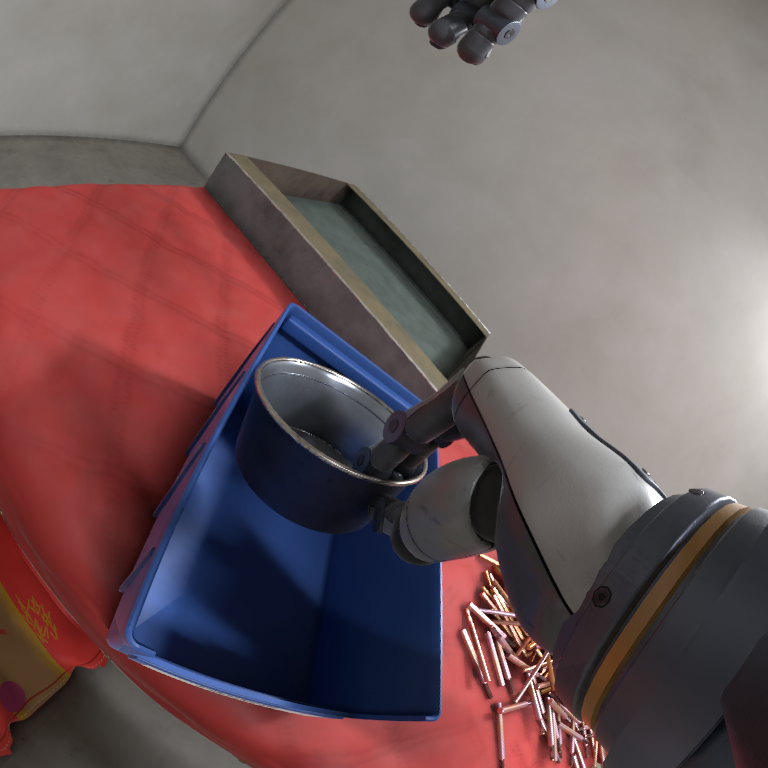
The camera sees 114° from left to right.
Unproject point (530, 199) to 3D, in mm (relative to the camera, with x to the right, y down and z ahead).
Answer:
(456, -574, 1047)

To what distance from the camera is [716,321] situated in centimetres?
91.7

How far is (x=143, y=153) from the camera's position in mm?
1206

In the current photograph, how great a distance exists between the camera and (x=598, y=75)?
807mm

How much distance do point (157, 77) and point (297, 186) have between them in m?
1.132

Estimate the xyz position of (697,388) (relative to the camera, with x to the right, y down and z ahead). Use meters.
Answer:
(1.061, 0.015, 1.005)

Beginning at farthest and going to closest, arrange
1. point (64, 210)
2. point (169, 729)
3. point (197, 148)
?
point (197, 148) > point (169, 729) > point (64, 210)

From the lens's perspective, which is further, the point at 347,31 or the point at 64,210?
the point at 347,31

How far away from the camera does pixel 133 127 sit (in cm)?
113.9

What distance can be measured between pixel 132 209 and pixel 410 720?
0.547 meters

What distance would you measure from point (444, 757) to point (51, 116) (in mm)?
1896

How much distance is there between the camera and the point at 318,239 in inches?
20.13

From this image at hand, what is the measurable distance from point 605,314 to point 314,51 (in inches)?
57.03

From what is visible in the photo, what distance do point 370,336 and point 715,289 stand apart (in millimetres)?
1175

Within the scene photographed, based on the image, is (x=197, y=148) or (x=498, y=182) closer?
(x=498, y=182)

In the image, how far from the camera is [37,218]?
0.838 ft

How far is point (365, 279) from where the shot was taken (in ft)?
2.376

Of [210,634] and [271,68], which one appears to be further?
[271,68]

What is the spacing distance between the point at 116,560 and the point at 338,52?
161.9cm

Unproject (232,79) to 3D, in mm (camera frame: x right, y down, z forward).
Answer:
(-671, -1348, 1242)

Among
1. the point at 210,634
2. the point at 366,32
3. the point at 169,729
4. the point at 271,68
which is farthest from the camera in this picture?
the point at 271,68

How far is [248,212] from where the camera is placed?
0.502 metres

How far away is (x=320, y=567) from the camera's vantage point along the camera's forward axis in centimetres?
29.1
